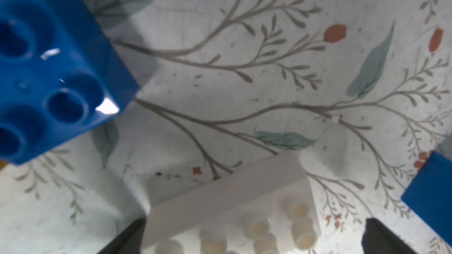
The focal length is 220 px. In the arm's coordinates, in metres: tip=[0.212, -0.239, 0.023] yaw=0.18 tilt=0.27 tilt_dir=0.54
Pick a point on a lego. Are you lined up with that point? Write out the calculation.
Lego: at (34, 79)
Where the gripper would land: (254, 229)
Gap right in the picture ≈ -0.055 m
Gap up in the picture ≈ 0.068 m
Picture right, in the arm's axes = (cos(yaw), sin(yaw)) = (cos(0.18), sin(0.18)) = (0.984, 0.179)
Picture up, in the arm's axes = (-sin(yaw), cos(yaw)) = (-0.179, 0.984)
Move = gap right * picture right + gap up * picture up = -0.055 * (0.984, 0.179) + 0.068 * (-0.179, 0.984) = (-0.066, 0.057) m
Goal = tip + move = (0.212, -0.239) + (-0.066, 0.057) = (0.146, -0.182) m
Length of the move = sqrt((-0.066)^2 + 0.057^2) = 0.087 m
Lined up (within 0.02 m)? 0.087 >= 0.02, so no
